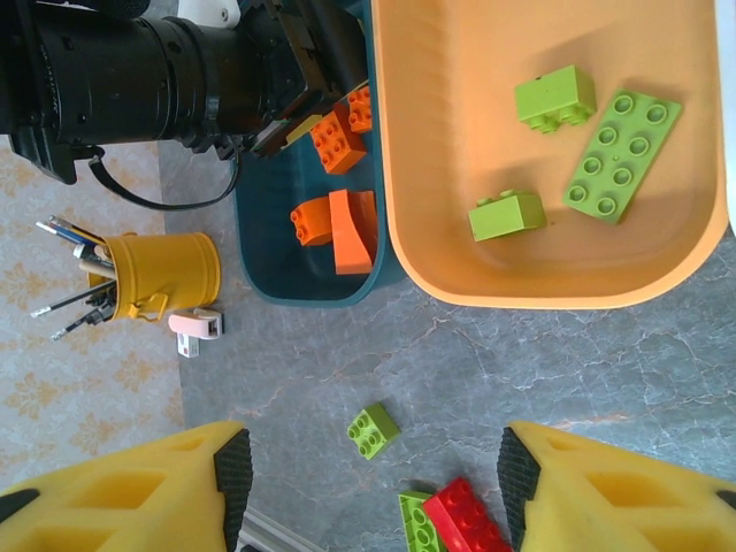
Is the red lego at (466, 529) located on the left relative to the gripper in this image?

nope

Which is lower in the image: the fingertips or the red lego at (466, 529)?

the red lego at (466, 529)

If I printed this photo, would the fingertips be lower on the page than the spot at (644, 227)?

yep

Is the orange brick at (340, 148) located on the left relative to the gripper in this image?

yep

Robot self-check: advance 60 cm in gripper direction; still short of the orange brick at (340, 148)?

nope

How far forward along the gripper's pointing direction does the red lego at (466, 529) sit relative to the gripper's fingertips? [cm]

12.4 cm

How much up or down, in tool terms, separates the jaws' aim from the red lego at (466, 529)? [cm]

down 21.3 cm

